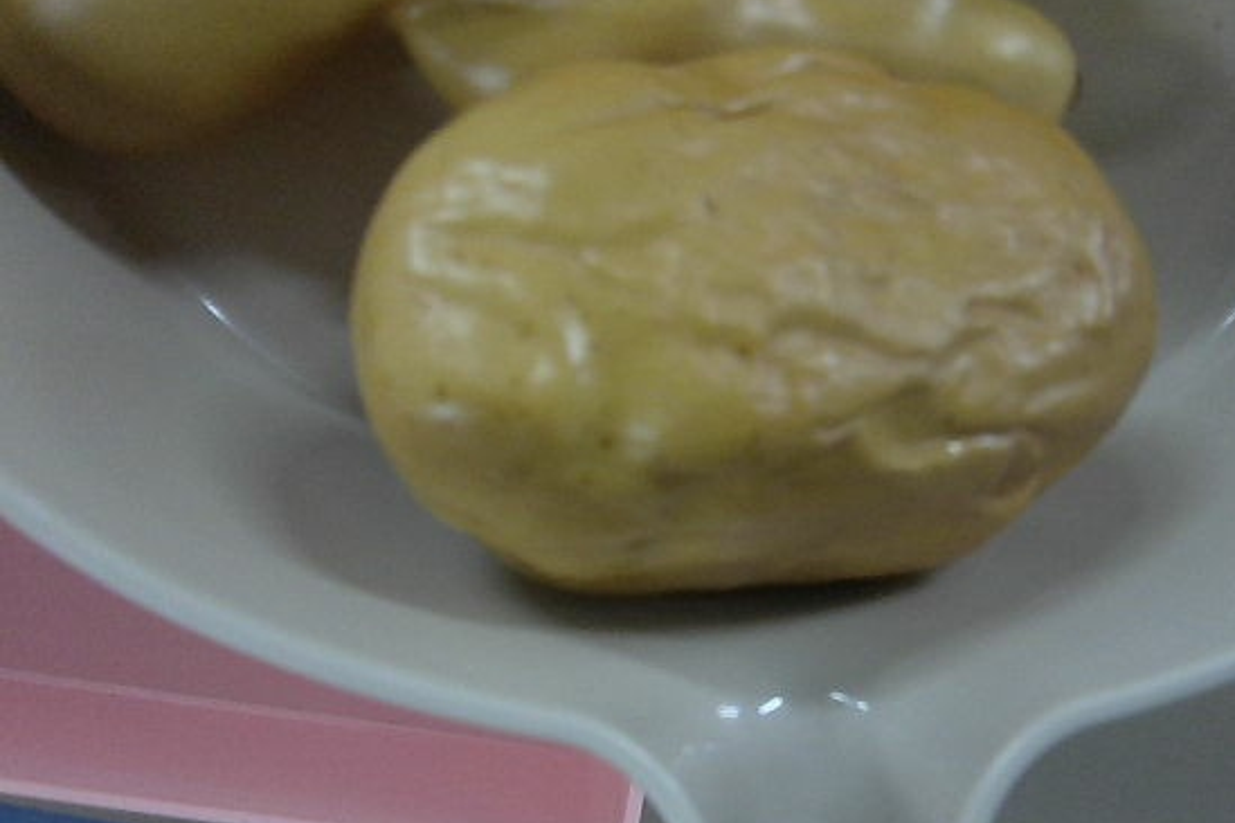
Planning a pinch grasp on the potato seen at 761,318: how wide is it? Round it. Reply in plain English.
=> A gripper closing on the potato seen at 761,318 needs an opening of about 6 cm.
